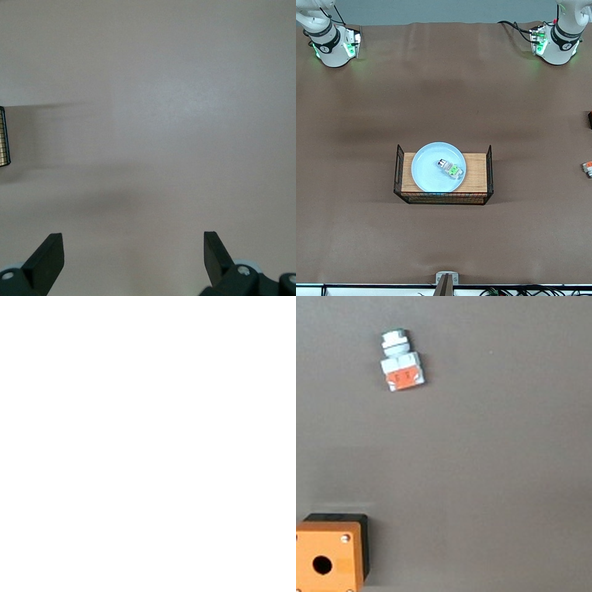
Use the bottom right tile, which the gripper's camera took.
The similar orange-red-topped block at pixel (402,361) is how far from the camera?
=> 59 cm, roughly.
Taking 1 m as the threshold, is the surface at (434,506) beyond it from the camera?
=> no
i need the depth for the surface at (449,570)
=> Around 65 cm.
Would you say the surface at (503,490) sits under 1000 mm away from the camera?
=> yes
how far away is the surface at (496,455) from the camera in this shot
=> It's about 62 cm away.
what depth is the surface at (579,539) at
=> Somewhere near 63 cm.
